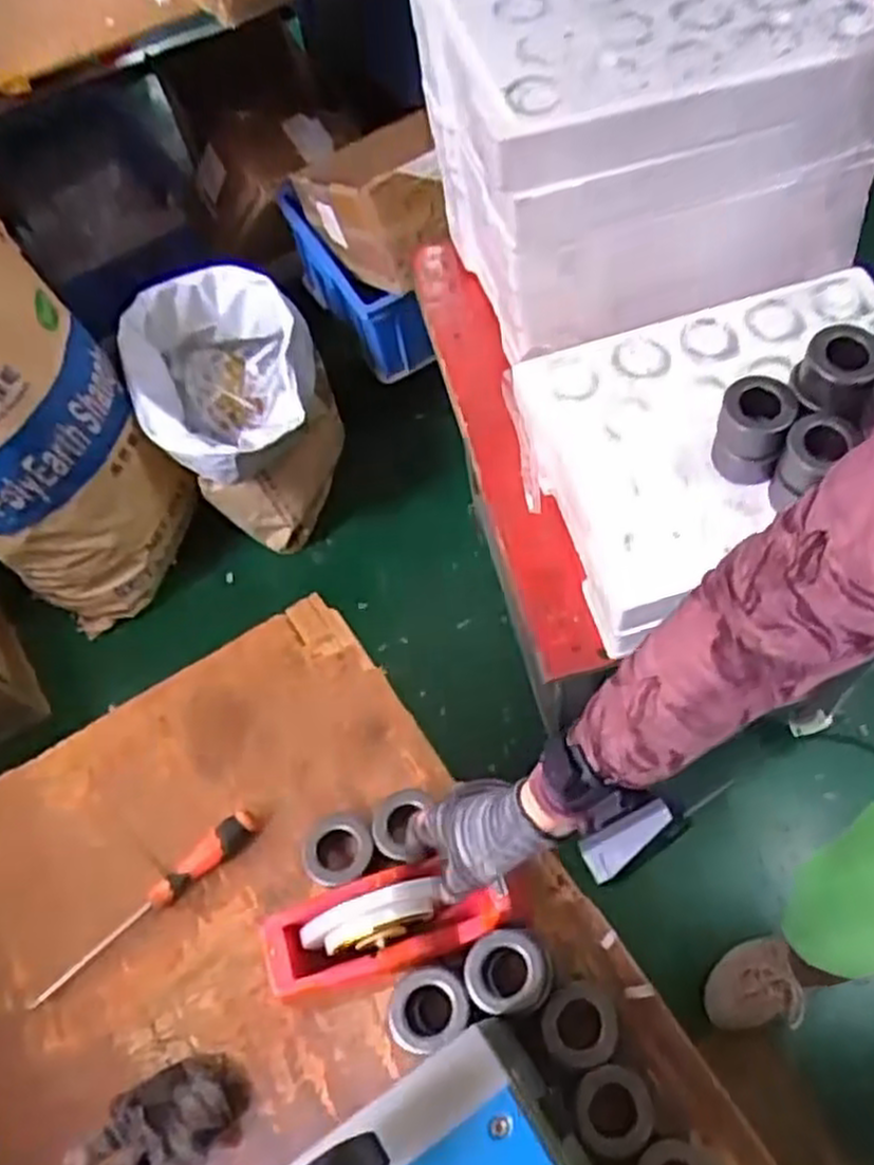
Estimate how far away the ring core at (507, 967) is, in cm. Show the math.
Edge pixels: (462, 972), (553, 972)
Actual size across the line of sight ≈ 7.1 cm
Size in pixels = 553 - 462 = 91 px
Focal length ≈ 820 px
Distance = focal length * actual size / size in pixels = 820 * 7.1 / 91 = 64.0 cm
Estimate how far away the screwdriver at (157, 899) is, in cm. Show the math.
Edge pixels: (32, 1010), (254, 814)
Actual size across the line of sight ≈ 25.5 cm
Size in pixels = sqrt((254 - 32)^2 + (1010 - 814)^2) = 296 px
Distance = focal length * actual size / size in pixels = 820 * 25.5 / 296 = 70.6 cm
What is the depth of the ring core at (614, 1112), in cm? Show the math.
Edge pixels: (614, 1063), (614, 1161)
Actual size across the line of sight ≈ 7.4 cm
Size in pixels = 1161 - 1063 = 98 px
Distance = focal length * actual size / size in pixels = 820 * 7.4 / 98 = 61.9 cm
